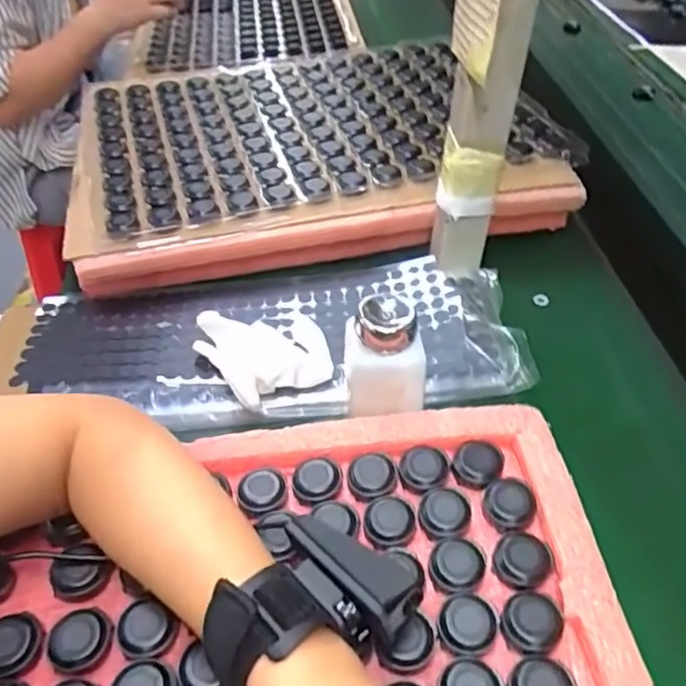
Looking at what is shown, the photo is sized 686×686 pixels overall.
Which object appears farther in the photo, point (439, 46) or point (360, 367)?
point (439, 46)

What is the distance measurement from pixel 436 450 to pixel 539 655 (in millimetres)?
122

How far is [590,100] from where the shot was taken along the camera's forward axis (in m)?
0.933

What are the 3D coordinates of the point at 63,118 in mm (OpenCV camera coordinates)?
(-540, -434, 1215)

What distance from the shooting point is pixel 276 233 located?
0.601 m

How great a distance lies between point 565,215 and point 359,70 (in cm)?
35.7

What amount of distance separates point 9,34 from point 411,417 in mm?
992

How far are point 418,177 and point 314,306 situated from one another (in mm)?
178

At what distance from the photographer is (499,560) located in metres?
0.338

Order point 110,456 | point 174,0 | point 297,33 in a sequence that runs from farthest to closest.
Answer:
point 297,33
point 174,0
point 110,456

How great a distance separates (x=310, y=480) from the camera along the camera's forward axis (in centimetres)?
37.0

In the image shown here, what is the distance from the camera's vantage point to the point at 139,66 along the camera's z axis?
3.472 feet

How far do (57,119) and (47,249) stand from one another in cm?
27.1

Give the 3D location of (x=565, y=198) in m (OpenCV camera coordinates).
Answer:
(0.225, -0.146, 0.636)

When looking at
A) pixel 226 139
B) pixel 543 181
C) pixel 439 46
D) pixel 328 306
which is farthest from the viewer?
pixel 439 46

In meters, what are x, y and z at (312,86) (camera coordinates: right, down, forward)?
(-0.039, -0.326, 0.798)

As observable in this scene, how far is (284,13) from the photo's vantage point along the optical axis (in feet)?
4.004

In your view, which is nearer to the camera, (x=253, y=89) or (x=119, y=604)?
(x=119, y=604)

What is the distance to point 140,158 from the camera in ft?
2.233

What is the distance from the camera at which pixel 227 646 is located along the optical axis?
0.826 feet

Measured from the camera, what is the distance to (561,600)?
0.316 meters

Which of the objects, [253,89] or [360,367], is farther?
[253,89]

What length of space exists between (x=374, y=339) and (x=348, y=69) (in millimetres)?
567
